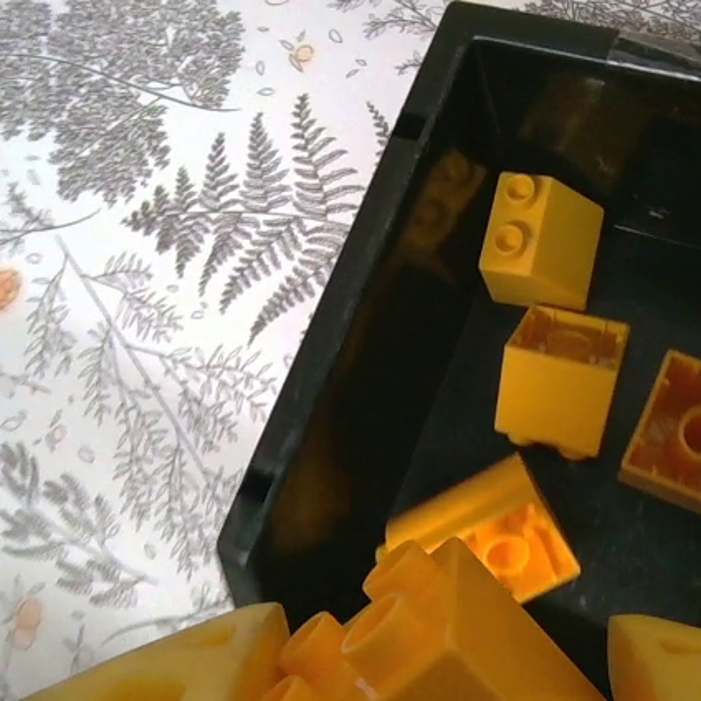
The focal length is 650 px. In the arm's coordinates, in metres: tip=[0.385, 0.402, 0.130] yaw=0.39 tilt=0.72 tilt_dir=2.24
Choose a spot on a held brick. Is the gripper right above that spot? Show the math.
Held brick: at (384, 653)
Where the gripper would land: (454, 642)
Error right in the picture: about -0.001 m
Error up in the picture: about 0.002 m
Picture right, in the arm's axes = (cos(yaw), sin(yaw)) = (cos(0.39), sin(0.39)) = (0.925, 0.380)
Picture up, in the arm's axes = (-sin(yaw), cos(yaw)) = (-0.380, 0.925)
Move = error right * picture right + error up * picture up = -0.001 * (0.925, 0.380) + 0.002 * (-0.380, 0.925) = (-0.002, 0.001) m
New position = tip + move = (0.385, 0.402) + (-0.002, 0.001) = (0.383, 0.403) m
Distance to move = sqrt((-0.002)^2 + 0.001^2) = 0.002 m
Lined up (within 0.02 m)? 0.002 < 0.02, so yes
